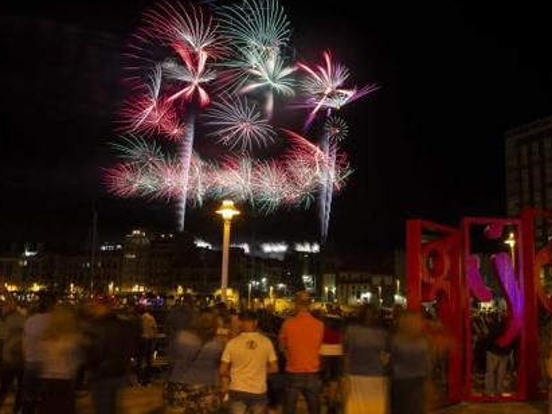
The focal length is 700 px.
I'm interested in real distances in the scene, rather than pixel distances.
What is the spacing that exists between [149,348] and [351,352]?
903 centimetres

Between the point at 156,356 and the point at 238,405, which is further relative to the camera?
the point at 156,356

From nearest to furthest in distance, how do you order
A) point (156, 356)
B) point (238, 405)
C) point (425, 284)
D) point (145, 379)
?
point (238, 405) → point (425, 284) → point (145, 379) → point (156, 356)

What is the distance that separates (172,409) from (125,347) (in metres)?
0.88

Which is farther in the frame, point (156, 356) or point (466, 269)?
point (156, 356)

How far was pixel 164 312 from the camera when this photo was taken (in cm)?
3162

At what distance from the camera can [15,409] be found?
10930mm

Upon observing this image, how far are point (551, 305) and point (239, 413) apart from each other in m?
8.26

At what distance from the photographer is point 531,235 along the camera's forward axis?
13.5m

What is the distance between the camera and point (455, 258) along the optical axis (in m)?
13.3

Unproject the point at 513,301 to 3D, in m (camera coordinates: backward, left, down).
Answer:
(-13.29, -4.60, 1.84)

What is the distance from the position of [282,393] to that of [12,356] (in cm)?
450

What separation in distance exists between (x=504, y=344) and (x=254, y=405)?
717 centimetres

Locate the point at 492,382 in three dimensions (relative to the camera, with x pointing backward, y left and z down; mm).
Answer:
(-13353, -4194, 3404)

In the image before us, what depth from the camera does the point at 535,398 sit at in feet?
43.6

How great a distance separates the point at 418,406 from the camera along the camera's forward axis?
8.05m

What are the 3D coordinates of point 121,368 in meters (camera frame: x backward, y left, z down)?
(-7.86, 1.69, 1.78)

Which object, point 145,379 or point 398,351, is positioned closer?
point 398,351

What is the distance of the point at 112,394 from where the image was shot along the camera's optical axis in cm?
782

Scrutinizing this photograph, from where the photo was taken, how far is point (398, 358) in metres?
8.09

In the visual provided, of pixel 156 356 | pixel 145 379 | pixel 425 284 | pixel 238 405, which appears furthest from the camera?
pixel 156 356

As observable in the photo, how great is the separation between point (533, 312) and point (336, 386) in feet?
14.1

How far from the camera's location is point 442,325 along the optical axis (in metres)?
12.6
